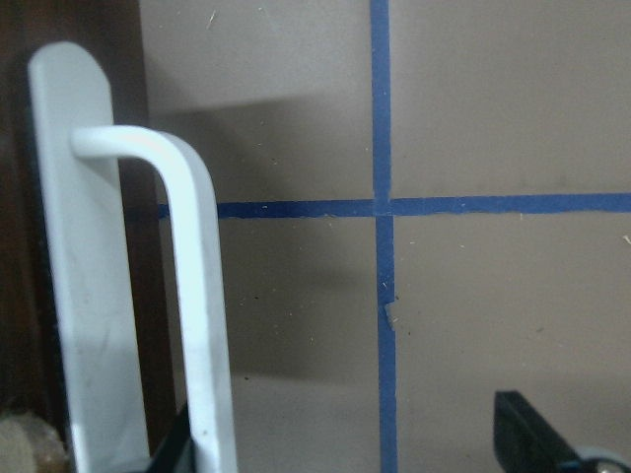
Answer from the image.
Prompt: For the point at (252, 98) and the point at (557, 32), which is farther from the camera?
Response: The point at (252, 98).

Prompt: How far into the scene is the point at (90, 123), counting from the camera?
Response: 13.8 centimetres.

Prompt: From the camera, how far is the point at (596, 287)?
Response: 23.6 centimetres.

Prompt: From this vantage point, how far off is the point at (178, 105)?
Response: 27.3 centimetres.

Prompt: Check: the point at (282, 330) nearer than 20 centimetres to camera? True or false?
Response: False.

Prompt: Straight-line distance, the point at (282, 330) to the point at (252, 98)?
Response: 13.8 centimetres.

